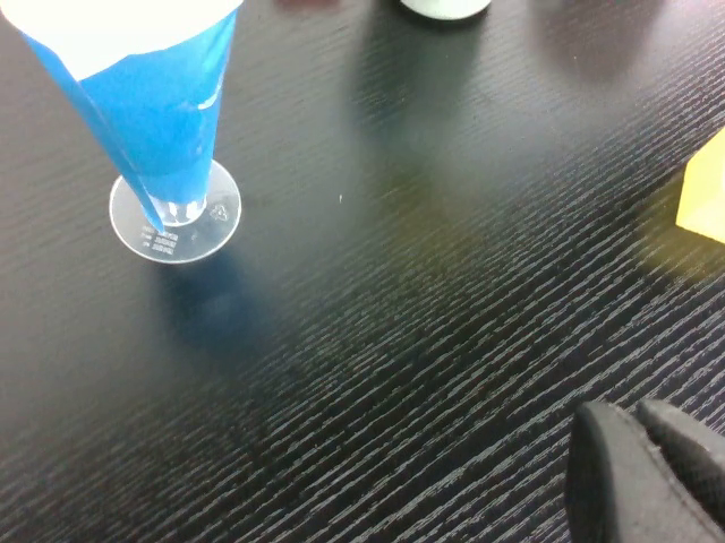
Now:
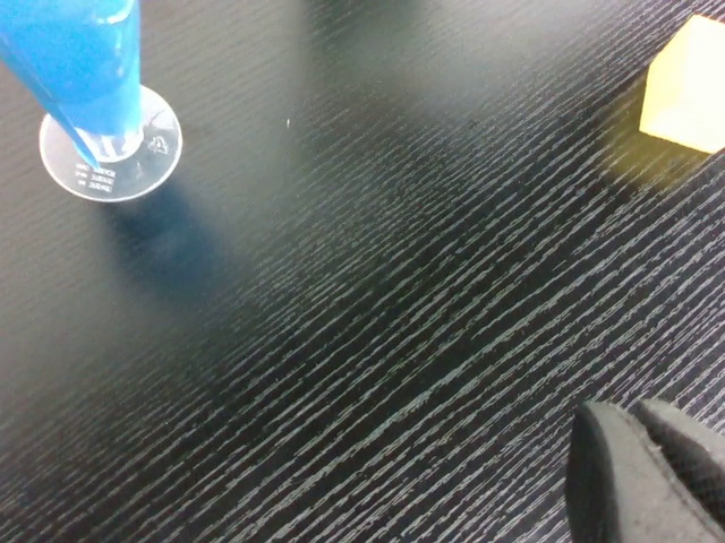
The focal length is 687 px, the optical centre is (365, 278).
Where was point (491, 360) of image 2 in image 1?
[525, 440]
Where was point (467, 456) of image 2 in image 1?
[498, 536]
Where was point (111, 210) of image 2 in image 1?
[171, 272]
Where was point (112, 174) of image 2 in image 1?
[175, 238]
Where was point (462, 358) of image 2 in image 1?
[497, 436]
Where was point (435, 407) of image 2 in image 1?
[469, 484]
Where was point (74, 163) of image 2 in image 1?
[140, 226]
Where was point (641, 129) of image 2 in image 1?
[678, 223]
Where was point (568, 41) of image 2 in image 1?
[608, 136]
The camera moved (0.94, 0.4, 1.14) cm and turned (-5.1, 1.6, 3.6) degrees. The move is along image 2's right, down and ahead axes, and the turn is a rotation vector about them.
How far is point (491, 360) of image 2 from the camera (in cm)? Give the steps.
In image 1: (525, 440)
Lens distortion: small
Without the rotation = (525, 440) rotated by (5.1, -1.6, -3.6) degrees = (510, 366)
Parallax in x = 510 - 491 = 19 px
Pixels from centre = 510 - 365 = 145 px
Depth = (focal length × move right - pixels from centre × move ahead) / parallax = (687 × 0.94 - 145 × 1.14) / 19 = (645.78 - 165.3) / 19 = 480.48 / 19 = 25.3 cm
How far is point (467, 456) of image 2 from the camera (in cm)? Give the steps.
In image 1: (498, 536)
Lens distortion: small
Without the rotation = (498, 536) rotated by (5.1, -1.6, -3.6) degrees = (488, 459)
Parallax in x = 488 - 467 = 21 px
Pixels from centre = 488 - 365 = 123 px
Depth = (focal length × move right - pixels from centre × move ahead) / parallax = (687 × 0.94 - 123 × 1.14) / 21 = (645.78 - 140.22) / 21 = 505.56 / 21 = 24.1 cm
